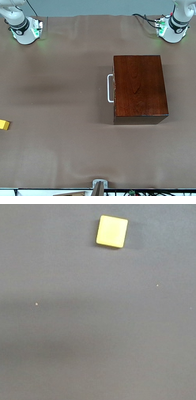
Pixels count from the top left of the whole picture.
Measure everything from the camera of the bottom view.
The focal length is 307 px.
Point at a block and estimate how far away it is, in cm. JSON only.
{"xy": [112, 231], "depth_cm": 55.0}
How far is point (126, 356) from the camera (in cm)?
63.9
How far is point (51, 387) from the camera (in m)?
0.66
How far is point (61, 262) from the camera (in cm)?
60.9
